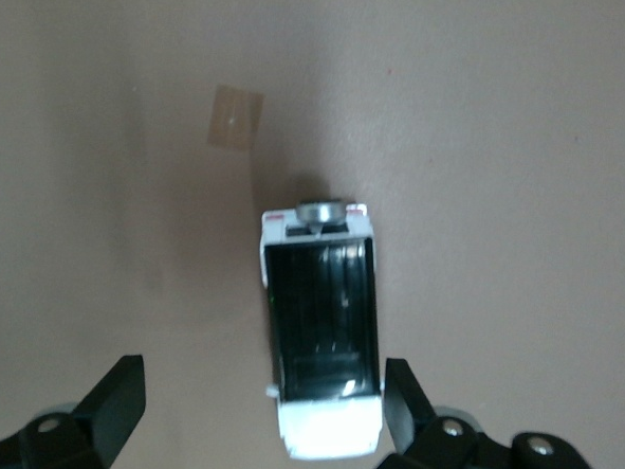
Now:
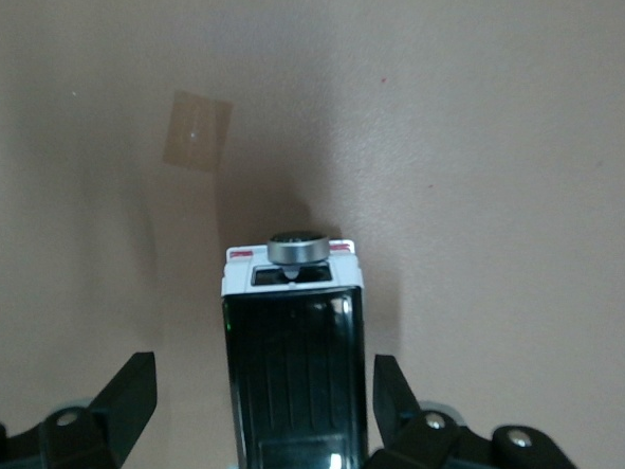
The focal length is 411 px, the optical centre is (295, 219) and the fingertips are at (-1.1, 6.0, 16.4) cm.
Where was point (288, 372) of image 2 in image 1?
[315, 306]
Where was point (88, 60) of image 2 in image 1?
[144, 61]
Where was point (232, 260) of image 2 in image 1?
[267, 222]
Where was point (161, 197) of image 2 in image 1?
[205, 173]
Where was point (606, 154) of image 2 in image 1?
[582, 130]
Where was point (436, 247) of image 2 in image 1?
[435, 211]
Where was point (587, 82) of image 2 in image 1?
[565, 69]
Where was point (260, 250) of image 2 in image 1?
[290, 213]
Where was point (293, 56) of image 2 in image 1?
[314, 53]
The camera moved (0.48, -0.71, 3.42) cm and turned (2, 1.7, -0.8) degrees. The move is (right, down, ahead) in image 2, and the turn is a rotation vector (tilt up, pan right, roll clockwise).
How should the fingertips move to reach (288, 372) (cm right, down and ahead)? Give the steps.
Same point in image 1: (315, 306)
Lens distortion: small
With the camera's turn undone = (315, 306) rotated by (-2, -1.7, 0.8) degrees = (302, 321)
Disparity in y = 321 - 372 = -51 px
Pixels from centre = 321 - 219 = 102 px
Depth = (focal length * move down - pixels from centre * move ahead) / disparity = (411 * (-0.71) - 102 * 3.42) / (-51) = (-291.81 - 348.84) / (-51) = -640.65 / (-51) = 12.6 cm
Right of the camera = (x - centre x) * depth / focal length = (288 - 295) * 12.6 / 411 = -0.2 cm
Down from the camera = (y - centre y) * depth / focal length = (372 - 219) * 12.6 / 411 = 4.7 cm
Offset = (right, down, depth) - fingertips = (-0.2, 4.7, 12.6) - (-1.1, 6.0, 16.4) = (0.9, -1.3, -3.8) cm
Between the fingers? maybe
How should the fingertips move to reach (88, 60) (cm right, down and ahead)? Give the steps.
Same point in image 1: (144, 61)
Lens distortion: small
With the camera's turn undone = (144, 61) rotated by (-2, -1.7, 0.8) degrees = (134, 73)
Disparity in x = 134 - 88 = 46 px
Pixels from centre = 134 - 295 = -161 px
Depth = (focal length * move right - pixels from centre * move ahead) / disparity = (411 * 0.48 - (-161) * 3.42) / 46 = (197.28 - (-550.62)) / 46 = 747.9 / 46 = 16.3 cm
Right of the camera = (x - centre x) * depth / focal length = (88 - 295) * 16.3 / 411 = -8.2 cm
Down from the camera = (y - centre y) * depth / focal length = (60 - 219) * 16.3 / 411 = -6.3 cm
Offset = (right, down, depth) - fingertips = (-8.2, -6.3, 16.3) - (-1.1, 6.0, 16.4) = (-7.1, -12.3, -0.1) cm
Between the fingers? no
